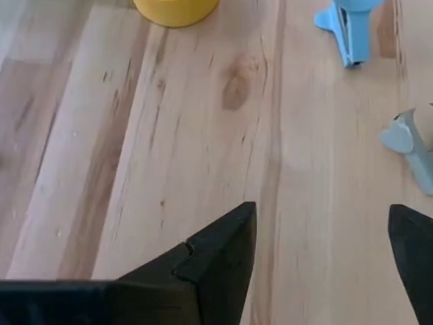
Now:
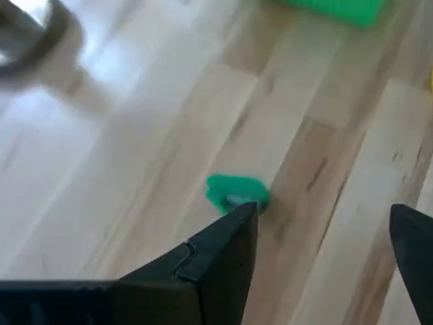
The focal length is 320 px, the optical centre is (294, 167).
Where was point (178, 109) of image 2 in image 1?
out of view
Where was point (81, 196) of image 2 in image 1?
out of view
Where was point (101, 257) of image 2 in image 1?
out of view
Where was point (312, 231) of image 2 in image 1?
[27, 167]
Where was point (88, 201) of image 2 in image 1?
out of view
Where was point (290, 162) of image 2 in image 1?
out of view
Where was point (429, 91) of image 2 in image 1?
[134, 9]
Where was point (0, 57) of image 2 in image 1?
out of view
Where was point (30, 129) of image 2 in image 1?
out of view
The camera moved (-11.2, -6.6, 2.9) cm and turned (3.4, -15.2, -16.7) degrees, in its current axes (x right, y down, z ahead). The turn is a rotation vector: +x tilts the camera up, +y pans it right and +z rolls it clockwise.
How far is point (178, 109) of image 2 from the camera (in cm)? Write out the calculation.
Same point in image 1: out of view, so can't triangulate
Depth by eye ≈ 23.7 cm
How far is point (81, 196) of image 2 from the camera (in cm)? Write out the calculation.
Same point in image 1: out of view, so can't triangulate
Depth by eye ≈ 21.9 cm
